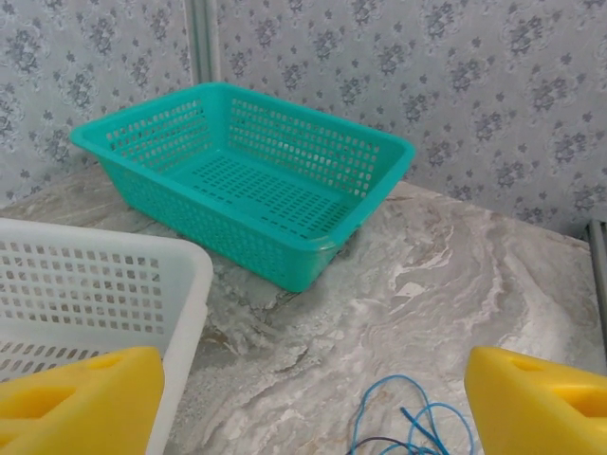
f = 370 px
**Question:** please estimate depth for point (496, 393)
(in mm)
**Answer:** Somewhere near 79 millimetres.

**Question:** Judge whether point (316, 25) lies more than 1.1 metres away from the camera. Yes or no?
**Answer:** no

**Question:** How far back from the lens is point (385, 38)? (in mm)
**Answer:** The camera is 572 millimetres from point (385, 38).

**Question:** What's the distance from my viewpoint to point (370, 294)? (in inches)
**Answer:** Somewhere near 16.3 inches.

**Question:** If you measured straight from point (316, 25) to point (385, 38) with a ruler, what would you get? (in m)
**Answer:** Approximately 0.119 metres.

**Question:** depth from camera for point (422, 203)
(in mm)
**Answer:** 564 millimetres.

